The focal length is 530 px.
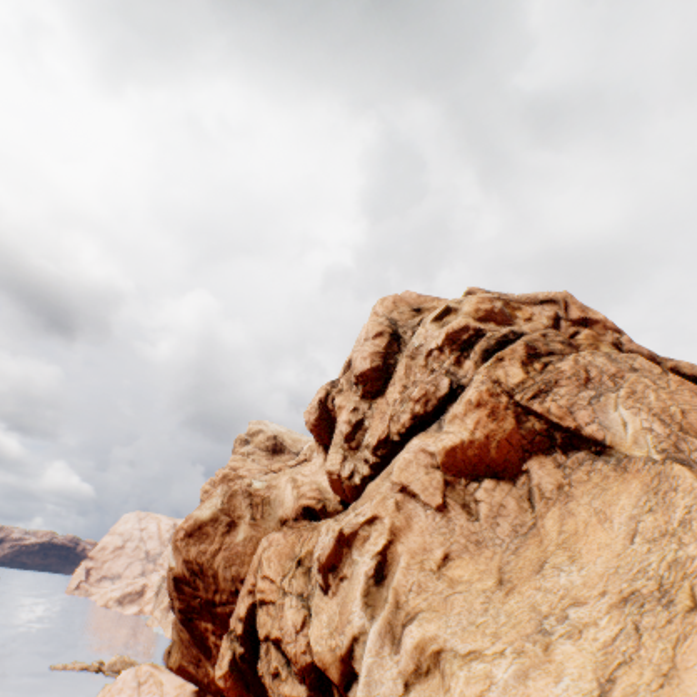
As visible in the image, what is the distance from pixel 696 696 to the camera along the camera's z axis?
40.7 ft

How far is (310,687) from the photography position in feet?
61.6

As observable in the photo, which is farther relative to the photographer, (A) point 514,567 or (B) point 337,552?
(B) point 337,552

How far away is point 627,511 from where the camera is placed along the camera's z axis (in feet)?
59.5

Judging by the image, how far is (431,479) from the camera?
799 inches

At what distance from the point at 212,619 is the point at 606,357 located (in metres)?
28.3

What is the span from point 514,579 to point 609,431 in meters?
7.59

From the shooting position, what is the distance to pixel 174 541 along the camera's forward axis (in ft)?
115

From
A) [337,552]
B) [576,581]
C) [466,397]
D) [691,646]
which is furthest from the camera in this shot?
[466,397]

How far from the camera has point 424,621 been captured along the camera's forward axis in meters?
15.8

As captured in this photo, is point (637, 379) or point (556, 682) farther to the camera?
point (637, 379)

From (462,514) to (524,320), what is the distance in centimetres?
1163

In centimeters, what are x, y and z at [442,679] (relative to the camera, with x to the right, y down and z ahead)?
(252, 916, 1445)

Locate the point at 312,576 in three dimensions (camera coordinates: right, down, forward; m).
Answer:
(-1.56, 9.51, 21.47)

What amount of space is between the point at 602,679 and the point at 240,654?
1495 cm

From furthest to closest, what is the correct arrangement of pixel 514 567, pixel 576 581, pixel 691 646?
pixel 514 567, pixel 576 581, pixel 691 646

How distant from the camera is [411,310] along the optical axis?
29.6 meters

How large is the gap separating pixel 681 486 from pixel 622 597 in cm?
491

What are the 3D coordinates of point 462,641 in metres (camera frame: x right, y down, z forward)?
(3.18, 8.42, 15.12)

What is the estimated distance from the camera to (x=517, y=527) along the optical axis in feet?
63.4

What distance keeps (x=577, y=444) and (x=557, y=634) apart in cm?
831

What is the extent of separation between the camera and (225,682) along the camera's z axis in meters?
21.7

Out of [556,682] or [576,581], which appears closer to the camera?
[556,682]
